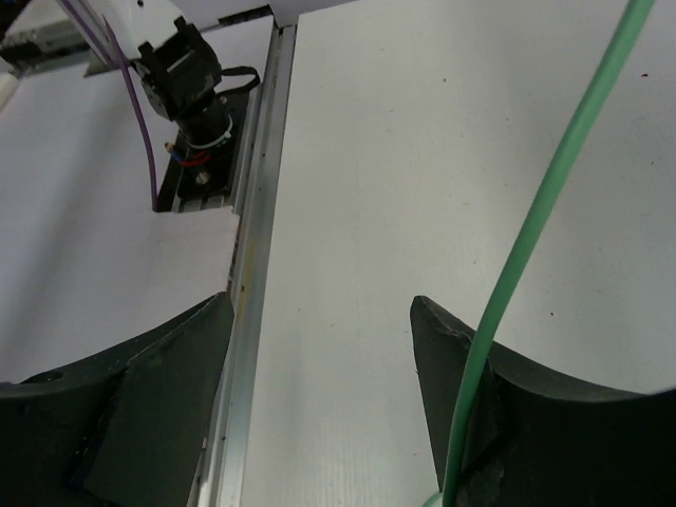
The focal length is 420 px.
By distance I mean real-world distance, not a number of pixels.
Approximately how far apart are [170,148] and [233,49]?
0.26 meters

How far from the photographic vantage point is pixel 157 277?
17.78 inches

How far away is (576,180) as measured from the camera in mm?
390

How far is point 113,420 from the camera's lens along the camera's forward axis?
72 mm

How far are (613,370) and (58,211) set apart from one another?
0.66 metres

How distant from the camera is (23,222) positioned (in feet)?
1.87

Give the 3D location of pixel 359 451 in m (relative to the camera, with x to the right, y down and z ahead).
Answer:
(0.016, 0.144, 0.310)

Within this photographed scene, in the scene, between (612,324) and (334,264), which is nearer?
(612,324)

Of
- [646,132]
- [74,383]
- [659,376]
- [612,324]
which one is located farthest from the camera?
[646,132]

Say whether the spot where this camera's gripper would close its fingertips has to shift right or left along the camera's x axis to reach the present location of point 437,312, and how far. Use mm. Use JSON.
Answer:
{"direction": "right", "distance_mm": 36}

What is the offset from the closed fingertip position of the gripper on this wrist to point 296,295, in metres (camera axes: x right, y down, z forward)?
(-0.034, 0.017, 0.248)

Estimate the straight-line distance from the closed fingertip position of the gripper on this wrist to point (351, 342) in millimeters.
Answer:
217

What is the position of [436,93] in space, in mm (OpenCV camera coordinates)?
(120, -203, 503)

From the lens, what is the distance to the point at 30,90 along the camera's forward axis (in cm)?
79.3

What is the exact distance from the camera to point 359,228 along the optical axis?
16.61 inches

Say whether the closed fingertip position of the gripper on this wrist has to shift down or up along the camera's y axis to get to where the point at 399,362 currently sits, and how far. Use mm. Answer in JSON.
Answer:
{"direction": "down", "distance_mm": 68}

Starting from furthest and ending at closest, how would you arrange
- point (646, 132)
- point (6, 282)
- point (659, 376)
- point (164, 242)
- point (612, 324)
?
point (6, 282) > point (164, 242) > point (646, 132) > point (612, 324) > point (659, 376)

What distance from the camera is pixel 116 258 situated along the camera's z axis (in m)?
0.48

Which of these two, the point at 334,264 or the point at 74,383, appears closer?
the point at 74,383

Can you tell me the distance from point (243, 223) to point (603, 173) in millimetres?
371

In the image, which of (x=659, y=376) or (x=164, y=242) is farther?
(x=164, y=242)

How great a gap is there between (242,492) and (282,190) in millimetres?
306

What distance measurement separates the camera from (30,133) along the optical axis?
2.298 feet

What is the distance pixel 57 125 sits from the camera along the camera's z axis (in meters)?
0.69

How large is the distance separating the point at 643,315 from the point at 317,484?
0.28 meters

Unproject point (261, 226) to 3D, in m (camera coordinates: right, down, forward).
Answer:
(-0.086, -0.037, 0.466)

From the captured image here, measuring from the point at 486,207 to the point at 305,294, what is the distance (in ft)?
0.63
